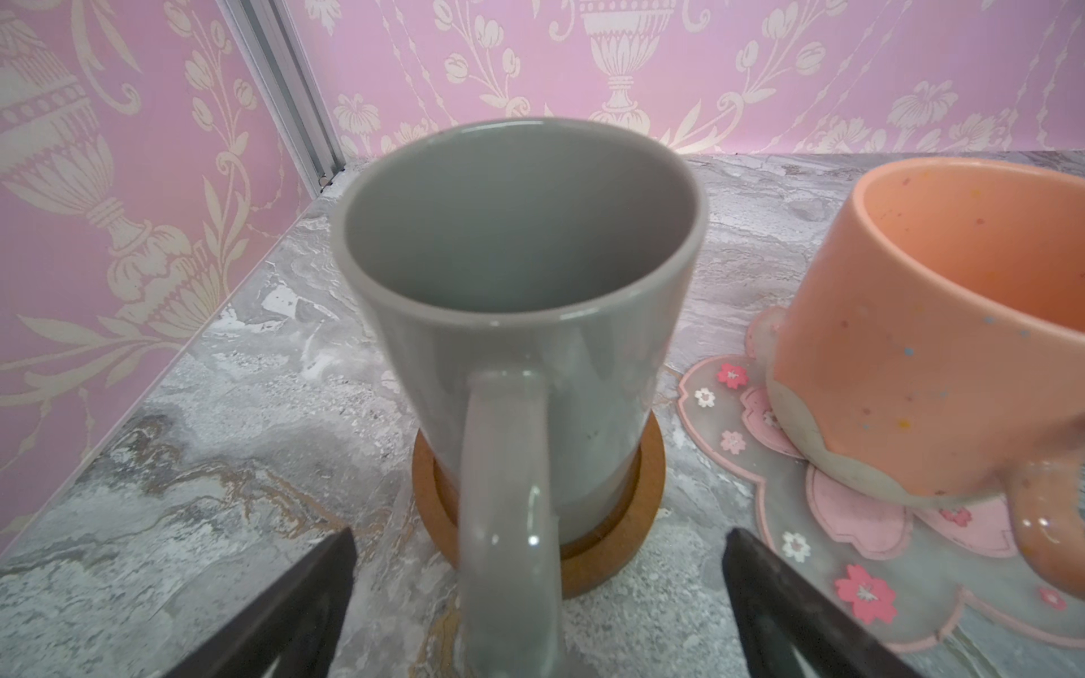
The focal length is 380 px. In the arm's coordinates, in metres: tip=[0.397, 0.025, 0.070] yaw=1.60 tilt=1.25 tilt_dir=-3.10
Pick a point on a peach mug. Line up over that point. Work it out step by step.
Peach mug: at (928, 365)
Spot straight below the gripper: (538, 548)
Error right in the image ≈ 0.109 m
Error up in the image ≈ 0.038 m
Image right, in the arm's axes = (cos(yaw), sin(yaw)) = (cos(1.60), sin(1.60)) = (-0.029, 1.000)
Image up, in the arm's axes = (-sin(yaw), cos(yaw)) = (-1.000, -0.029)
Move = error right · image right + error up · image up = 0.109 · (-0.029, 1.000) + 0.038 · (-1.000, -0.029) = (-0.041, 0.108) m
Goal = tip + move = (0.397, 0.025) + (-0.041, 0.108) = (0.356, 0.133) m
Length of the move = √((-0.041)² + 0.108²) = 0.116 m
Lined up before the move (within 0.02 m)? 0.116 ≥ 0.02, so no
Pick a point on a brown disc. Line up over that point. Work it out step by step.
Brown disc: at (593, 556)
Spot straight below the gripper: (538, 548)
Error right in the image ≈ 0.018 m
Error up in the image ≈ 0.011 m (measured in the arm's xy plane; from this camera angle, the point appears below the landing spot)
Image right, in the arm's axes = (cos(yaw), sin(yaw)) = (cos(1.60), sin(1.60)) = (-0.029, 1.000)
Image up, in the arm's axes = (-sin(yaw), cos(yaw)) = (-1.000, -0.029)
Move = error right · image right + error up · image up = 0.018 · (-0.029, 1.000) + 0.011 · (-1.000, -0.029) = (-0.012, 0.018) m
Goal = tip + move = (0.397, 0.025) + (-0.012, 0.018) = (0.385, 0.043) m
Length of the move = √((-0.012)² + 0.018²) = 0.022 m
Lined up before the move (within 0.02 m)? 0.022 ≥ 0.02, so no
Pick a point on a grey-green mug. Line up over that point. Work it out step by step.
Grey-green mug: at (517, 236)
Spot straight below the gripper: (538, 548)
Error right in the image ≈ -0.007 m
Error up in the image ≈ 0.081 m
Image right, in the arm's axes = (cos(yaw), sin(yaw)) = (cos(1.60), sin(1.60)) = (-0.029, 1.000)
Image up, in the arm's axes = (-sin(yaw), cos(yaw)) = (-1.000, -0.029)
Move = error right · image right + error up · image up = -0.007 · (-0.029, 1.000) + 0.081 · (-1.000, -0.029) = (-0.081, -0.009) m
Goal = tip + move = (0.397, 0.025) + (-0.081, -0.009) = (0.316, 0.016) m
Length of the move = √((-0.081)² + (-0.009)²) = 0.081 m
Lined up before the move (within 0.02 m)? 0.081 ≥ 0.02, so no
